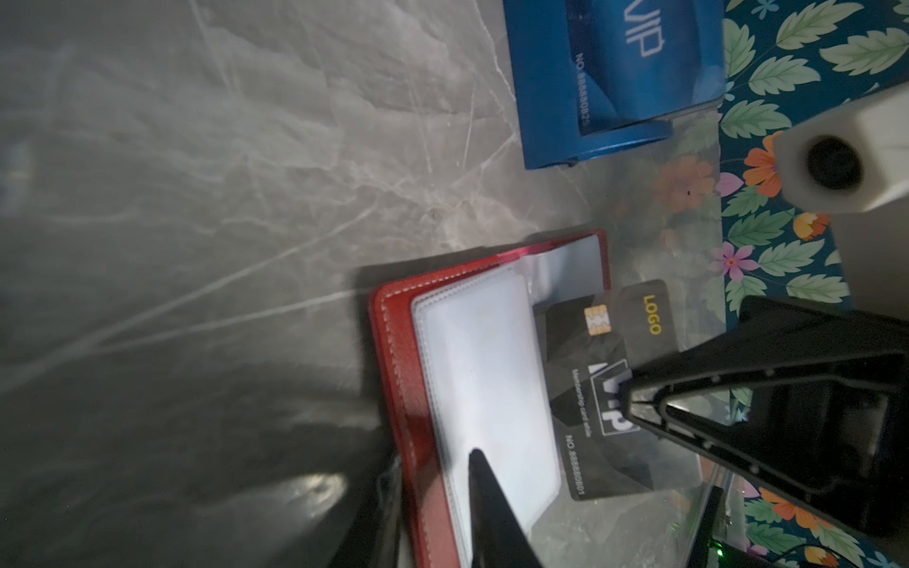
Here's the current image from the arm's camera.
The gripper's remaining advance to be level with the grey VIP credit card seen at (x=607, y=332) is 0.046 meters.
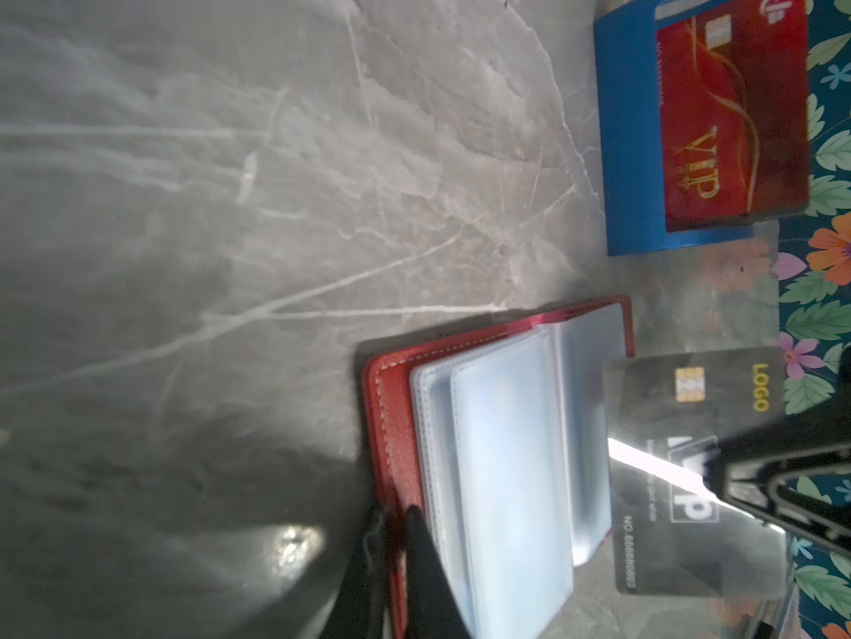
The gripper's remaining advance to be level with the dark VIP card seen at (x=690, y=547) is 0.017 meters.
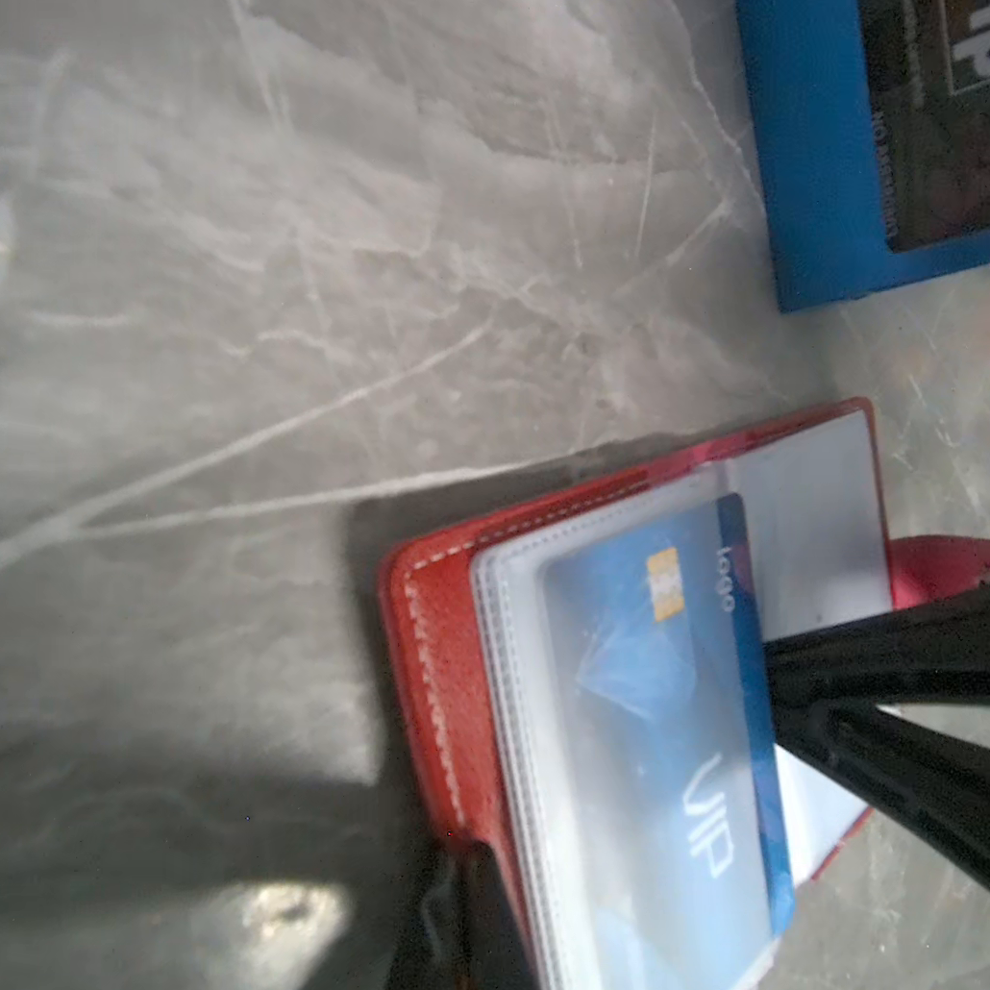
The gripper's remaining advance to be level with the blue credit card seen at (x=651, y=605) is 0.026 meters.
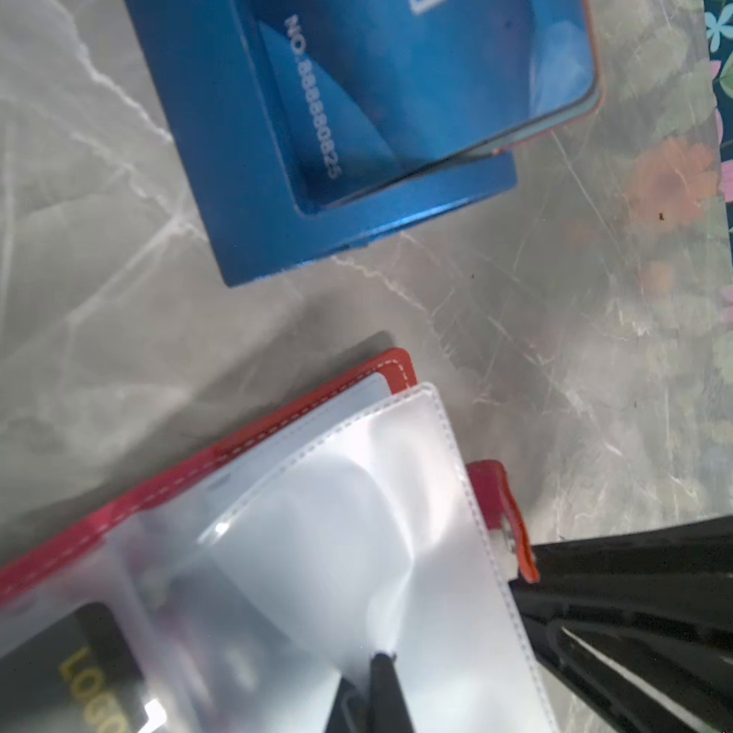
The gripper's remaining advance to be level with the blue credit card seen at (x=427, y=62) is 0.037 meters.
